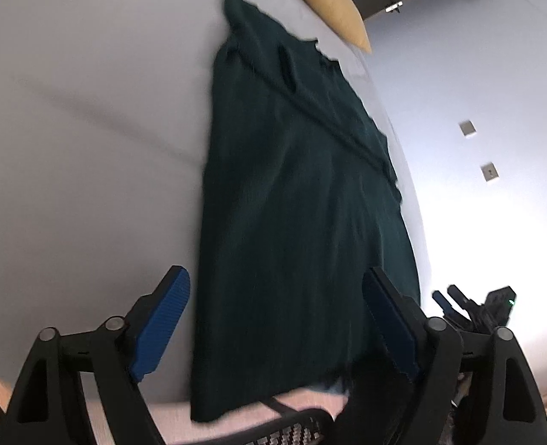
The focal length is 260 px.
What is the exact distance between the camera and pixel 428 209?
5.574 feet

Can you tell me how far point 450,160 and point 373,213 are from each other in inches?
65.96

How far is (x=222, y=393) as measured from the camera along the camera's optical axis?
17.0 cm

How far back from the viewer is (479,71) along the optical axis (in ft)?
4.839

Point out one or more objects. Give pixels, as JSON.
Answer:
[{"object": "wall", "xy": [517, 223]}]

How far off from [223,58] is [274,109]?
9.4 cm

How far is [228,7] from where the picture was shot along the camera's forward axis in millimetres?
329

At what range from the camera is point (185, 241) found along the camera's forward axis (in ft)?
0.628

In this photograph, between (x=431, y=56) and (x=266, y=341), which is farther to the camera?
(x=431, y=56)

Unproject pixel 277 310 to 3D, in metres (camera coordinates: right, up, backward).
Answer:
(0.003, -0.078, -0.229)

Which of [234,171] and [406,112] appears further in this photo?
[406,112]

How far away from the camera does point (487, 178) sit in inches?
56.17

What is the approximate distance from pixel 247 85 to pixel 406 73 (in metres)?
2.388

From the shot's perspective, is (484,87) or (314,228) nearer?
(314,228)

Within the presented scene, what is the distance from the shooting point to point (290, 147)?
323 mm

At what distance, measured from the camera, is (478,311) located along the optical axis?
359mm

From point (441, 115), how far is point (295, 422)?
87.33 inches

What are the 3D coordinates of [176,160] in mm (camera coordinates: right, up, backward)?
(-79, 49, -205)
